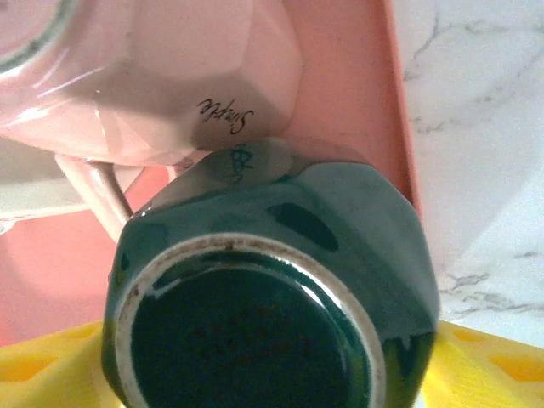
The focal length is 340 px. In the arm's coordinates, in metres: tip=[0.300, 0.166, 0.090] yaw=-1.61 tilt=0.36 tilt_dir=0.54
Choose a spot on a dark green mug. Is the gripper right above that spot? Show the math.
Dark green mug: at (273, 284)
Where the gripper would land: (273, 335)
Gap right in the image ≈ 0.006 m
Gap up in the image ≈ 0.026 m
Image right, in the arm's axes = (cos(yaw), sin(yaw)) = (cos(-1.61), sin(-1.61)) = (-0.039, -0.999)
Image up, in the arm's axes = (-sin(yaw), cos(yaw)) = (0.999, -0.039)
Move = gap right · image right + gap up · image up = 0.006 · (-0.039, -0.999) + 0.026 · (0.999, -0.039) = (0.026, -0.007) m
Target = tip + move = (0.300, 0.166) + (0.026, -0.007) = (0.326, 0.159) m
Distance to move = √(0.026² + (-0.007)²) = 0.027 m
Lined up (within 0.02 m)? 0.027 ≥ 0.02, so no
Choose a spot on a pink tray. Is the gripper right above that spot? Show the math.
Pink tray: at (55, 258)
Where the gripper would land: (273, 335)
Gap right in the image ≈ -0.149 m
Gap up in the image ≈ -0.009 m, ignoring height (the point only appears above the landing spot because of the viewpoint)
Image right, in the arm's axes = (cos(yaw), sin(yaw)) = (cos(-1.61), sin(-1.61)) = (-0.039, -0.999)
Image up, in the arm's axes = (-sin(yaw), cos(yaw)) = (0.999, -0.039)
Move = gap right · image right + gap up · image up = -0.149 · (-0.039, -0.999) + (-0.009) · (0.999, -0.039) = (-0.003, 0.149) m
Target = tip + move = (0.300, 0.166) + (-0.003, 0.149) = (0.297, 0.315) m
Distance to move = √((-0.003)² + 0.149²) = 0.149 m
Lined up (within 0.02 m)? 0.149 ≥ 0.02, so no
